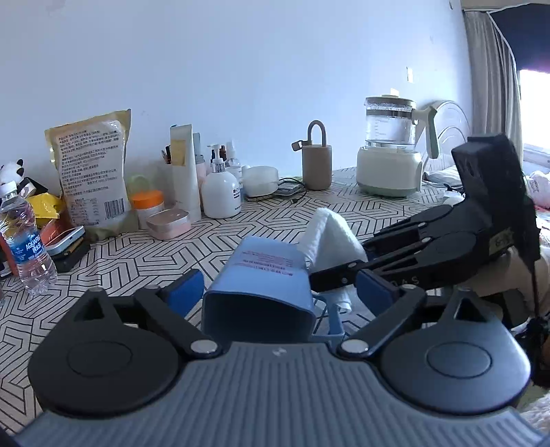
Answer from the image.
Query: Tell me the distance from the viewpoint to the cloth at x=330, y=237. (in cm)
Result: 21.0
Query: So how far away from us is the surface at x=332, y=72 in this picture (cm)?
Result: 76.9
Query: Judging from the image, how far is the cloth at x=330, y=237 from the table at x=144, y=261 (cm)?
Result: 27.1
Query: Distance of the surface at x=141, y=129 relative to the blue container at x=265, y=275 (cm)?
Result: 50.3
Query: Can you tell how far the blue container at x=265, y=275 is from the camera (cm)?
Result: 16.9
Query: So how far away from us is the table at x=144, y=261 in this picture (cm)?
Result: 33.3
